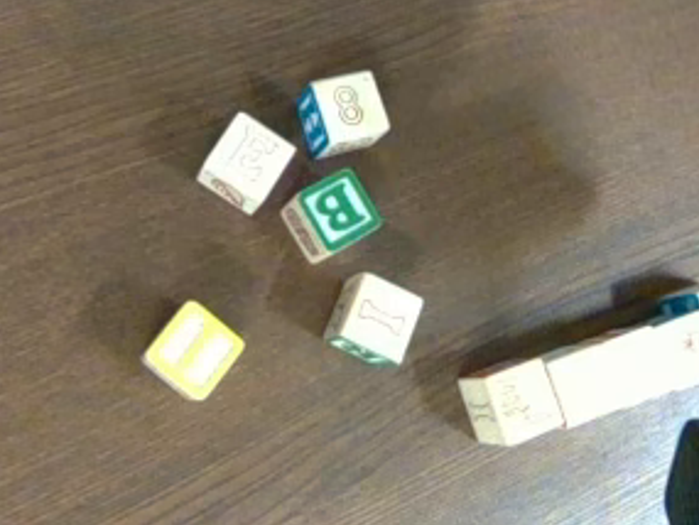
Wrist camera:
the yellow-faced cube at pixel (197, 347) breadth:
2.9 cm
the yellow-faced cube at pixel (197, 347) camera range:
32.2 cm
